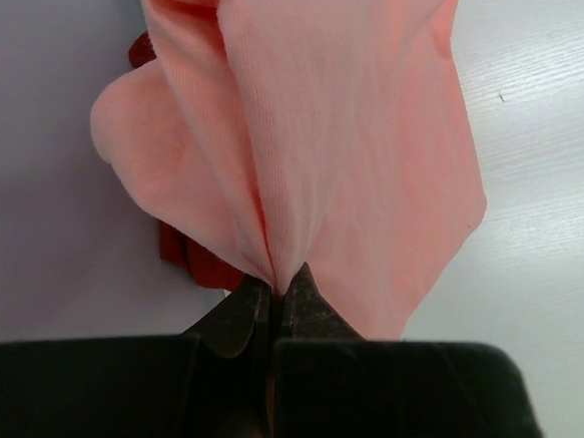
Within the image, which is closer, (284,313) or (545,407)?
(284,313)

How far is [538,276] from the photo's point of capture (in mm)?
371

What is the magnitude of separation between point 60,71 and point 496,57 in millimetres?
339

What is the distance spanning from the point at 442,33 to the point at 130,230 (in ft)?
0.94

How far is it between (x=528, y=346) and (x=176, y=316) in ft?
1.13

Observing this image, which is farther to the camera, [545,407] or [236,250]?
[545,407]

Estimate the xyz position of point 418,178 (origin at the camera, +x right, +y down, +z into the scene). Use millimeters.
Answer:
(98, -31, 303)

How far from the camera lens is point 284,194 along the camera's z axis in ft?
0.36

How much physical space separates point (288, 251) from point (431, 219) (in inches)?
9.07

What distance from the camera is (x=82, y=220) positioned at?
247 millimetres

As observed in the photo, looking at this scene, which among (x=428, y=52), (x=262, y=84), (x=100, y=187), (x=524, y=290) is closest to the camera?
(x=262, y=84)

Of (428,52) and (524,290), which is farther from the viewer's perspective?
(524,290)

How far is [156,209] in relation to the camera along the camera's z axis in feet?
0.38

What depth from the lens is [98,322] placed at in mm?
242

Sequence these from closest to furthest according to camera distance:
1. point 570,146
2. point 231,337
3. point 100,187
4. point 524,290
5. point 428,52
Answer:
point 231,337
point 100,187
point 428,52
point 570,146
point 524,290

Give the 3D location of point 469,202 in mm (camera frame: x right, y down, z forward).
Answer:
(156, -14, 339)

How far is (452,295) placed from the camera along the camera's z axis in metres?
0.38

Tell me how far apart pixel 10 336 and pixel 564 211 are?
1.396ft

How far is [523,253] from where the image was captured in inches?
14.47

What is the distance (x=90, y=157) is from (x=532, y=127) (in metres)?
0.36

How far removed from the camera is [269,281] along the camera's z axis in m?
0.11

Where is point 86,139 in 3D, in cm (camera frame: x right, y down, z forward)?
(-14.0, -5.4, 26.7)

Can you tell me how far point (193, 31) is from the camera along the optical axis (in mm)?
103
